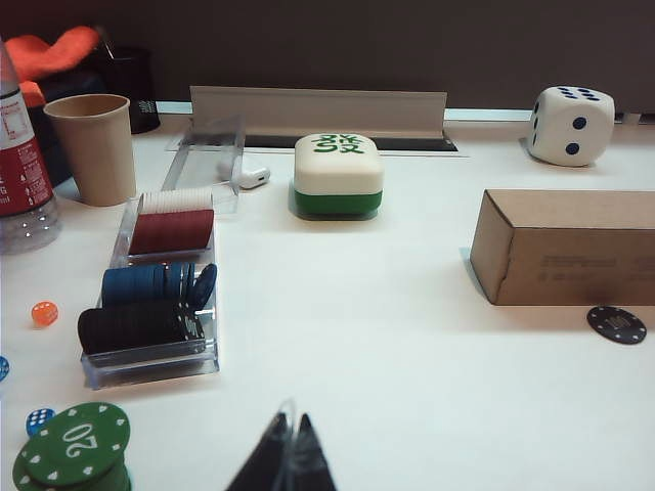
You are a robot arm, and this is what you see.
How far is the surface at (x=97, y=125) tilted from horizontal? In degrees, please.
85

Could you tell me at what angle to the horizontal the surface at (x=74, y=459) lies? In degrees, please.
4

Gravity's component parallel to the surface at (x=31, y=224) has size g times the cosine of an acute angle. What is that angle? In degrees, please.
5

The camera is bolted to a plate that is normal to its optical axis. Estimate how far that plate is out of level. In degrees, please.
57

